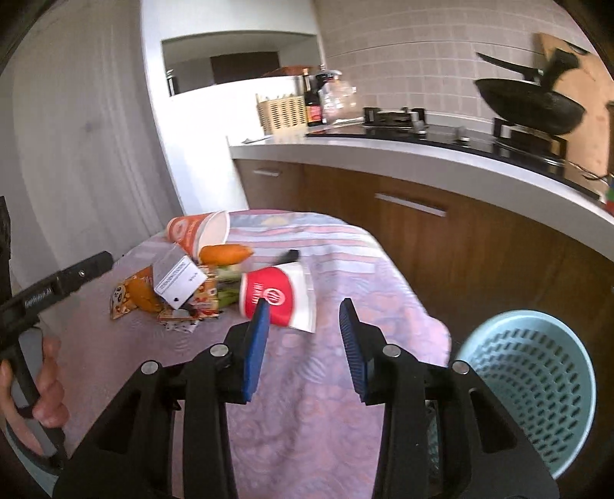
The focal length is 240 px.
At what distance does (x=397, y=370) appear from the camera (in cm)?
6.2

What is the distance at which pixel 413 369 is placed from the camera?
6.1 cm

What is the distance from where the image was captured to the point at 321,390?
17.8 centimetres

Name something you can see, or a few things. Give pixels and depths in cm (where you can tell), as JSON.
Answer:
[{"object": "red paper cup", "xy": [276, 298], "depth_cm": 23.4}, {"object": "orange paper cup", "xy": [196, 230], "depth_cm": 34.6}, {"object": "teal perforated basket", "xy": [537, 384]}, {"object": "wok", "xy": [529, 105]}, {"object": "lilac cloth", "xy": [345, 250], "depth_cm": 32.8}, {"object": "wicker basket", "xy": [280, 111], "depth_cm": 79.9}]

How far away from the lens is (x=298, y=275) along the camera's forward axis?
26.5cm

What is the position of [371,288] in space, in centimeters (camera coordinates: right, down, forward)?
(7.6, 4.5, 26.9)

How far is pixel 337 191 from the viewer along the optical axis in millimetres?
528

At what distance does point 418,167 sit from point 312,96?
0.75 m

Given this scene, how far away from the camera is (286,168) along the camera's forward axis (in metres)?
0.62

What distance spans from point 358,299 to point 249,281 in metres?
0.12

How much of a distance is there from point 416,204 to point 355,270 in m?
0.19

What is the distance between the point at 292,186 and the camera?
0.65 m

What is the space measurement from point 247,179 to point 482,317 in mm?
850

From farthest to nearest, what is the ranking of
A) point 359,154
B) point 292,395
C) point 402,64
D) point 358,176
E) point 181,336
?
point 402,64
point 358,176
point 359,154
point 181,336
point 292,395

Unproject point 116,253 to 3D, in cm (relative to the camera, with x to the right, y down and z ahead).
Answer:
(-95.0, 2.3, 90.1)

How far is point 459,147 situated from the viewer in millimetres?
327

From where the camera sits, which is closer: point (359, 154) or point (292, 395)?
point (292, 395)

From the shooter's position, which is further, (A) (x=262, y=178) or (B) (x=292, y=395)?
(A) (x=262, y=178)
